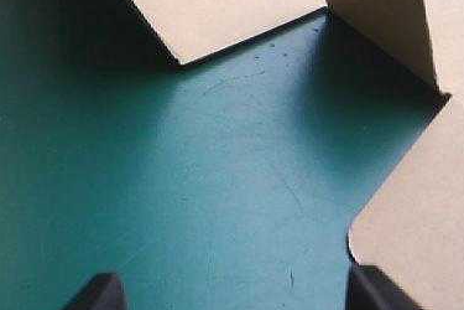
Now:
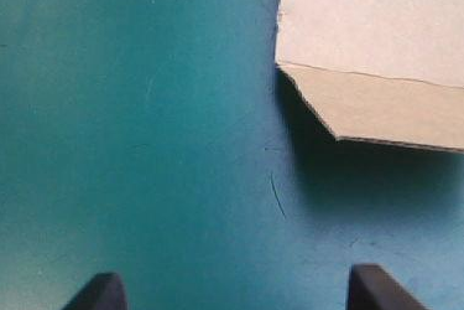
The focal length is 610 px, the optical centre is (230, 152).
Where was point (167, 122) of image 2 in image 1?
[60, 260]
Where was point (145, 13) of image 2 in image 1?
[44, 159]
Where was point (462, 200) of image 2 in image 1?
out of view
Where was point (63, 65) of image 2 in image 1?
out of view
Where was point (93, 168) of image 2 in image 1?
out of view
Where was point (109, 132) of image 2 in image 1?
out of view
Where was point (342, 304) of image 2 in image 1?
out of view
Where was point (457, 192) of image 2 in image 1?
out of view
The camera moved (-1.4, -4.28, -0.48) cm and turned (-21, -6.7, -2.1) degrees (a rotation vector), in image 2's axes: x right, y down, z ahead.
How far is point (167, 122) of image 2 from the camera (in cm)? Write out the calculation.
Same point in image 1: (60, 260)
Lens distortion: small
Corrected for the turn = (60, 260) rotated by (21, 6.7, 2.1) degrees = (135, 29)
Disparity in y = 29 − 122 = -93 px
Pixels from centre = 29 − 152 = -123 px
Depth = (focal length × move down − pixels from centre × move ahead) ÷ disparity = (610 × (-4.28) − (-123) × (-0.48)) ÷ (-93) = (-2610.8 − 59.04) ÷ (-93) = -2669.84 ÷ (-93) = 28.7 cm
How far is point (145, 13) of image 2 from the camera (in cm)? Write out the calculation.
Same point in image 1: (44, 159)
Lens distortion: small
Corrected for the turn = (44, 159) rotated by (21, 6.7, 2.1) degrees = (115, -77)
Disparity in y = -77 − 13 = -90 px
Pixels from centre = -77 − 152 = -229 px
Depth = (focal length × move down − pixels from centre × move ahead) ÷ disparity = (610 × (-4.28) − (-229) × (-0.48)) ÷ (-90) = (-2610.8 − 109.92) ÷ (-90) = -2720.72 ÷ (-90) = 30.2 cm
